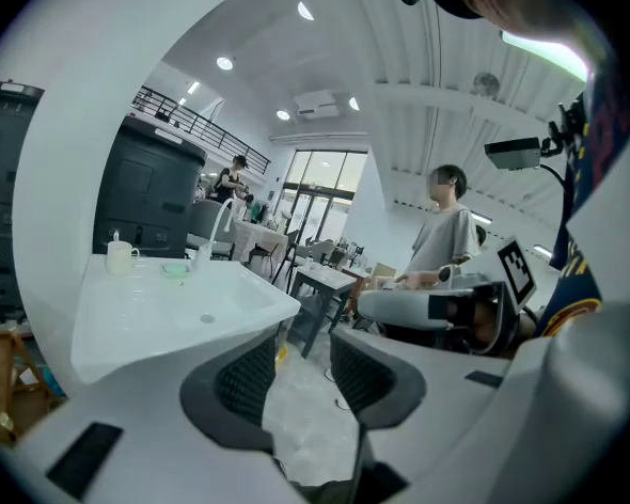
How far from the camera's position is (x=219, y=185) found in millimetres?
1901

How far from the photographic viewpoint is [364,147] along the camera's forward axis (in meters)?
4.98

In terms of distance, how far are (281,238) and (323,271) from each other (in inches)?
36.25

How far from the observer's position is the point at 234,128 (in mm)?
4569

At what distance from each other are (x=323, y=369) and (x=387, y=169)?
3179 mm

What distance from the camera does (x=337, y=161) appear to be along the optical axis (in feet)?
18.60

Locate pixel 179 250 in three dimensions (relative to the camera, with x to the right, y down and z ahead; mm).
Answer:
(-732, -9, 709)

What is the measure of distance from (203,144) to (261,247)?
4732 millimetres

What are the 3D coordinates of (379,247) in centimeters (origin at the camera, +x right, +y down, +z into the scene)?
(191.7, -14.3, 462.9)

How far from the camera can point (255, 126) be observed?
522.2 cm

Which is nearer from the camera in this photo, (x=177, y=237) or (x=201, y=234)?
(x=177, y=237)

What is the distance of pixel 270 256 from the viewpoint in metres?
2.25

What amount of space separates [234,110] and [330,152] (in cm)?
393.3

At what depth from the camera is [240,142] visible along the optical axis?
498.7cm

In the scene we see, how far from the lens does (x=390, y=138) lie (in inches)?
78.86

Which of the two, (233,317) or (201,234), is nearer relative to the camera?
(233,317)

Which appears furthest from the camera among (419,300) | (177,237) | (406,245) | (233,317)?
(406,245)

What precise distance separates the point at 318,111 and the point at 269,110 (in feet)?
6.79

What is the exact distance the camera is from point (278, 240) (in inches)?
84.83

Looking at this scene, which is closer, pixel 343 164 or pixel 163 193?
pixel 163 193

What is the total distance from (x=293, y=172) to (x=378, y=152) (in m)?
5.11

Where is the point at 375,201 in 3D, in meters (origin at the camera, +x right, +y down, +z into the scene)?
(1.863, -1.555, 4.705)

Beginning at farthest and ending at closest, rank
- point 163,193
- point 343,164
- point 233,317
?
point 343,164 → point 163,193 → point 233,317
